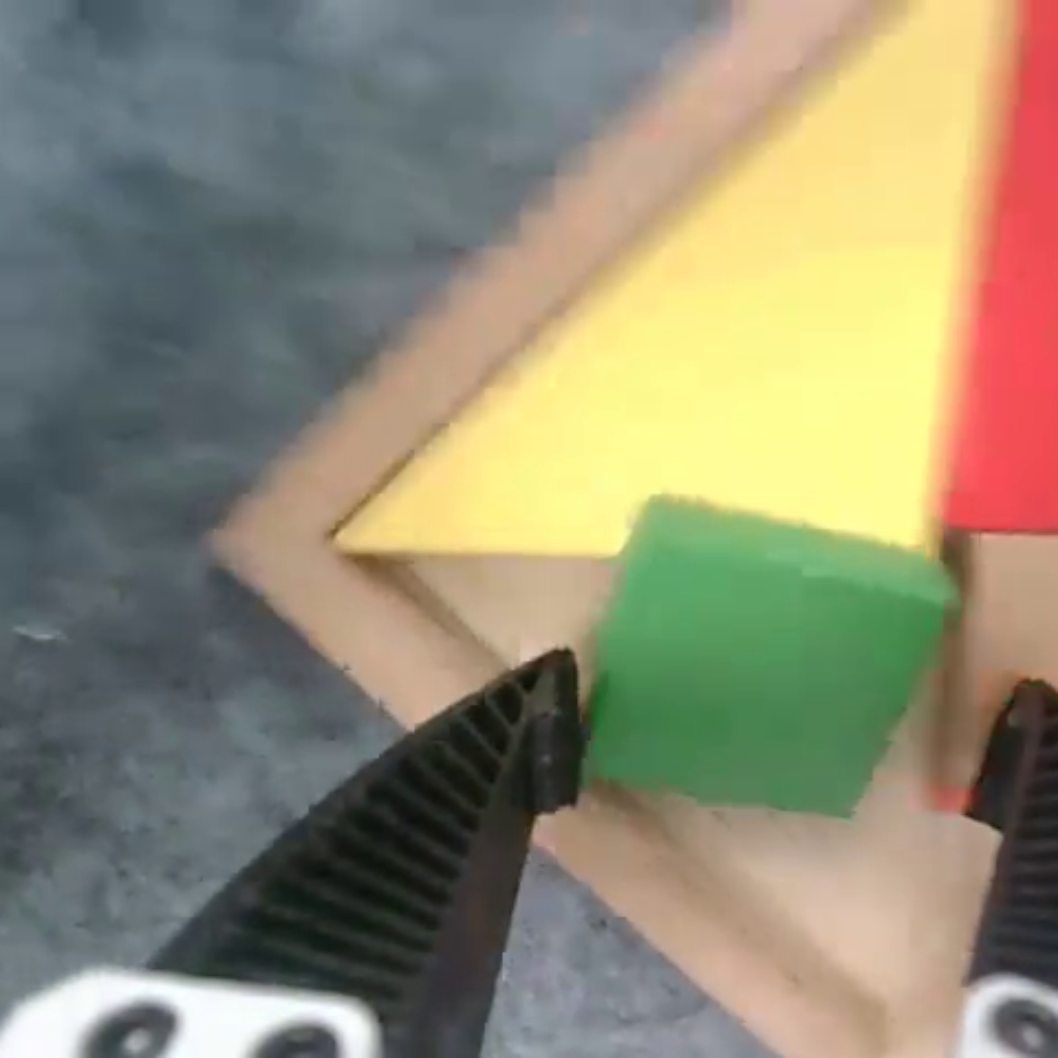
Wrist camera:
From where this photo was taken, how far away is the wooden tray at (430,395)? Use a full sentence.
Answer: The z-distance from the camera to the wooden tray at (430,395) is 112mm.
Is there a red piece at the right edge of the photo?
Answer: Yes, there is.
Does a 90mm opening suffice to grasp the green square at (759,664) across its width? Yes or no?
Answer: Yes.
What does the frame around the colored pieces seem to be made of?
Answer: It seems to be made of light-colored wood.
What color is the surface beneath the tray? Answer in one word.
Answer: Gray
